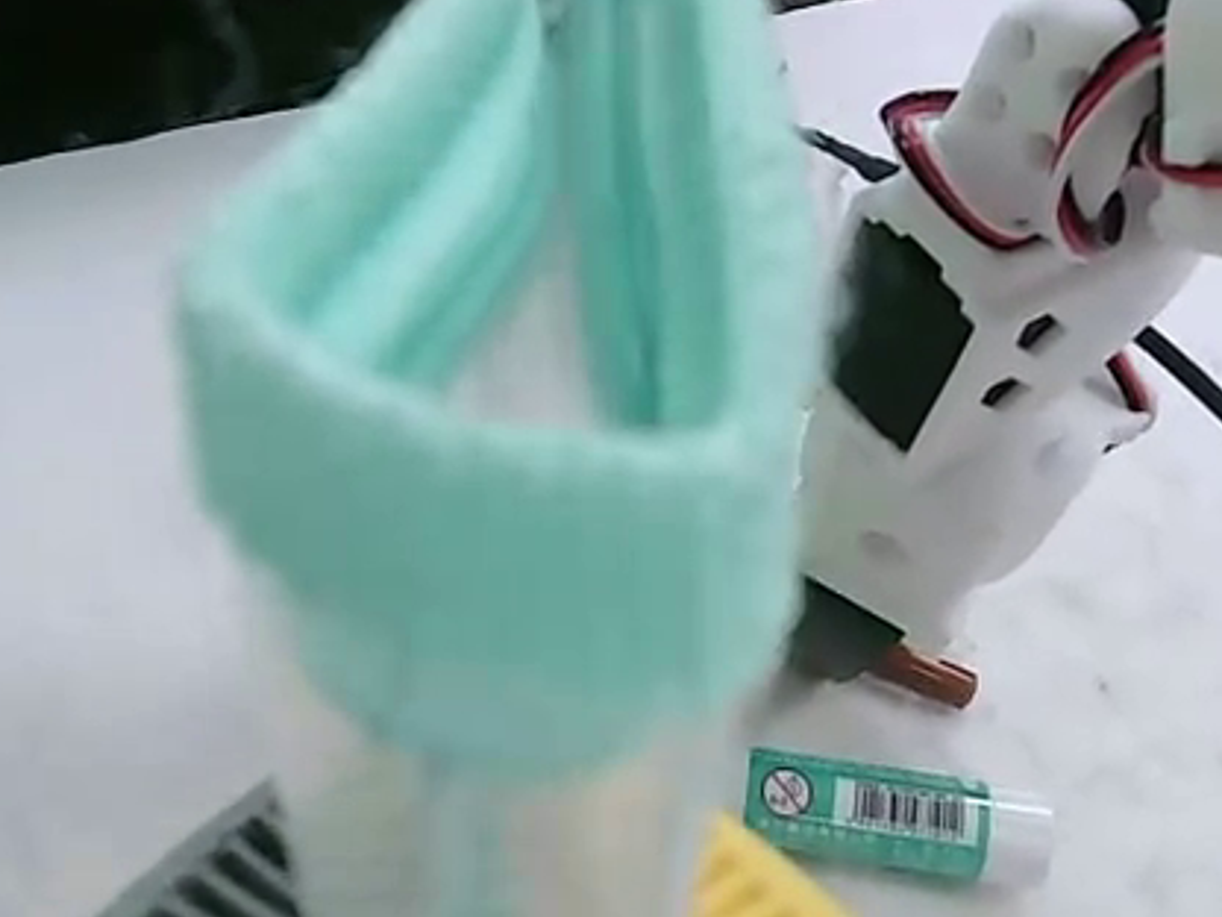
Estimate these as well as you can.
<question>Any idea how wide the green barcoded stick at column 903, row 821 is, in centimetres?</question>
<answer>Just about 2.0 cm.</answer>
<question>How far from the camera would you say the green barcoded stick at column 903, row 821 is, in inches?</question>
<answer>10.4 in or so.</answer>
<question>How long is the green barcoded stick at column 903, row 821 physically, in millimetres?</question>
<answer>63 mm, roughly.</answer>
